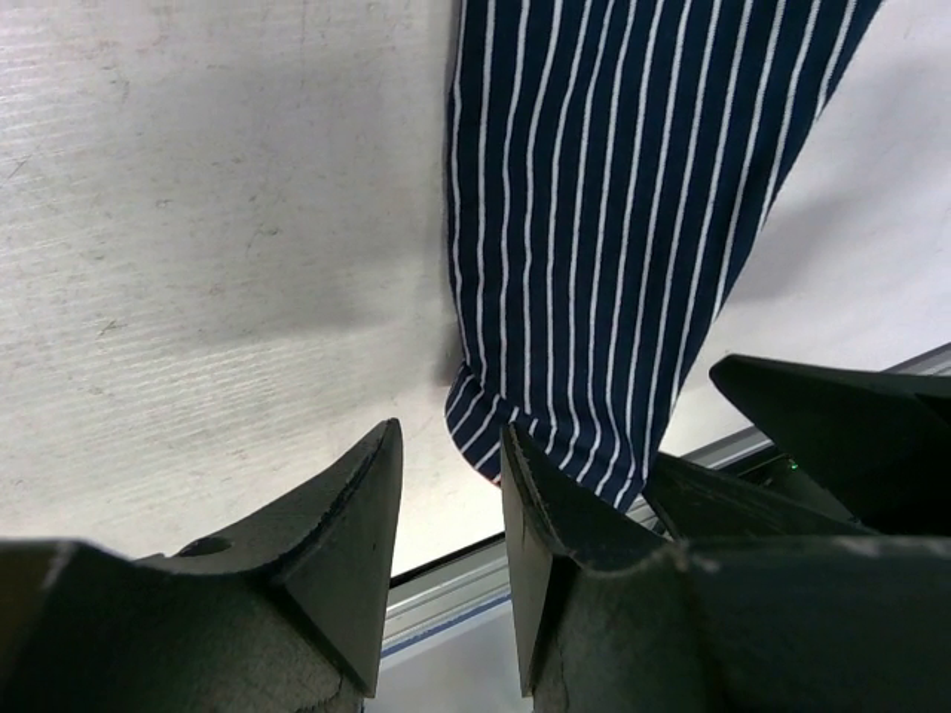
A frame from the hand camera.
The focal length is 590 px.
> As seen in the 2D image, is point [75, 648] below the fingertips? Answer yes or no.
yes
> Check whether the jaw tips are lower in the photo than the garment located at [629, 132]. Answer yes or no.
yes
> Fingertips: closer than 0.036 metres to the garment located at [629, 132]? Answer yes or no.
no
